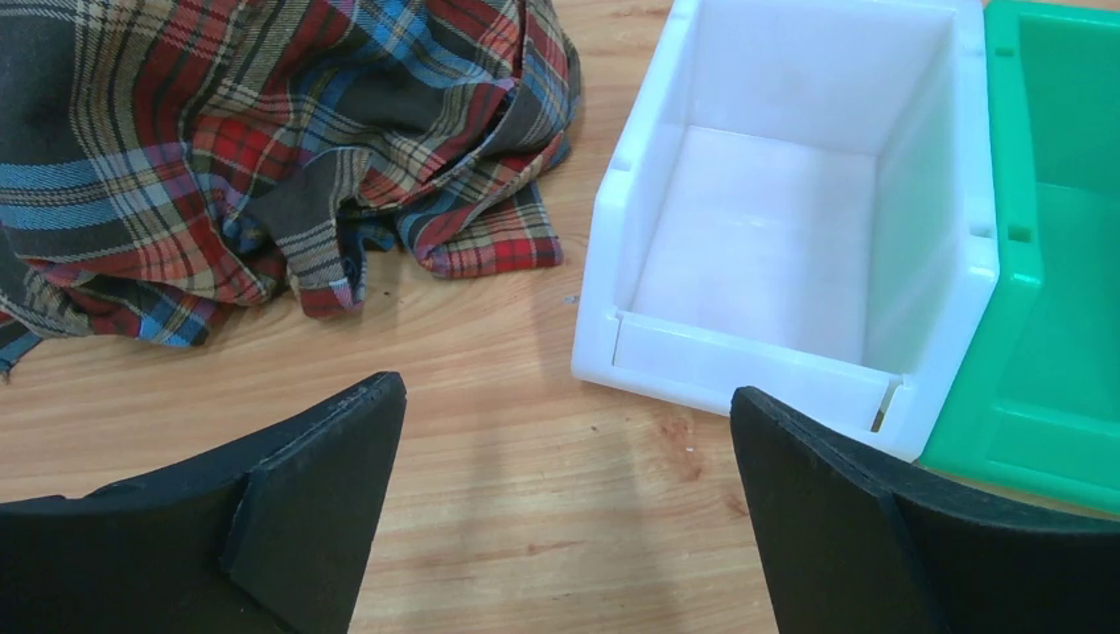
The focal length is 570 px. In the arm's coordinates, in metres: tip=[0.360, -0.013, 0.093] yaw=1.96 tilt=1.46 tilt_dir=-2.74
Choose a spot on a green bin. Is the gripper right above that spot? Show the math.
Green bin: at (1024, 436)
Where the gripper would land: (587, 489)
Gap right in the picture ≈ 0.137 m
Gap up in the picture ≈ 0.003 m
Picture right, in the arm's axes = (cos(yaw), sin(yaw)) = (cos(1.96), sin(1.96)) = (-0.379, 0.925)
Picture up, in the arm's axes = (-sin(yaw), cos(yaw)) = (-0.925, -0.379)
Move = gap right × picture right + gap up × picture up = 0.137 × (-0.379, 0.925) + 0.003 × (-0.925, -0.379) = (-0.055, 0.126) m
Target = tip + move = (0.360, -0.013) + (-0.055, 0.126) = (0.305, 0.113) m
Distance to move = √((-0.055)² + 0.126²) = 0.137 m
Lined up (within 0.02 m)? 0.137 ≥ 0.02, so no
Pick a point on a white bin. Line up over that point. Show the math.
White bin: at (791, 276)
Where the gripper would land: (587, 489)
Gap right in the picture ≈ 0.091 m
Gap up in the picture ≈ 0.093 m
Picture right, in the arm's axes = (cos(yaw), sin(yaw)) = (cos(1.96), sin(1.96)) = (-0.379, 0.925)
Picture up, in the arm's axes = (-sin(yaw), cos(yaw)) = (-0.925, -0.379)
Move = gap right × picture right + gap up × picture up = 0.091 × (-0.379, 0.925) + 0.093 × (-0.925, -0.379) = (-0.121, 0.049) m
Target = tip + move = (0.360, -0.013) + (-0.121, 0.049) = (0.239, 0.036) m
Distance to move = √((-0.121)² + 0.049²) = 0.131 m
Lined up already (within 0.02 m)? 0.131 ≥ 0.02, so no
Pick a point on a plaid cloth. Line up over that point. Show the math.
Plaid cloth: at (246, 138)
Where the gripper would land: (587, 489)
Gap right in the picture ≈ -0.135 m
Gap up in the picture ≈ 0.120 m
Picture right, in the arm's axes = (cos(yaw), sin(yaw)) = (cos(1.96), sin(1.96)) = (-0.379, 0.925)
Picture up, in the arm's axes = (-sin(yaw), cos(yaw)) = (-0.925, -0.379)
Move = gap right × picture right + gap up × picture up = -0.135 × (-0.379, 0.925) + 0.120 × (-0.925, -0.379) = (-0.060, -0.170) m
Target = tip + move = (0.360, -0.013) + (-0.060, -0.170) = (0.300, -0.183) m
Distance to move = √((-0.060)² + (-0.170)²) = 0.180 m
Lined up already (within 0.02 m)? 0.180 ≥ 0.02, so no
